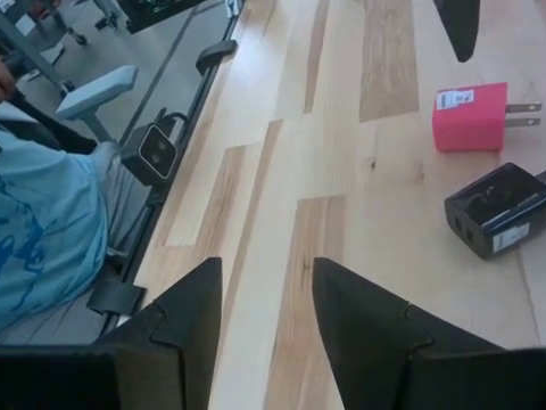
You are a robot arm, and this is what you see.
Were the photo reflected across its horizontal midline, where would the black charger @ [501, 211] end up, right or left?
Right.
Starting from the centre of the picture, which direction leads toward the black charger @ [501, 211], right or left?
Right.
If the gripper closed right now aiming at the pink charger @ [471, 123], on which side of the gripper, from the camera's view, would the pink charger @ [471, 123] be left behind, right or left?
Right.
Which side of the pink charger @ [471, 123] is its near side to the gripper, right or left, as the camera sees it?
Left.
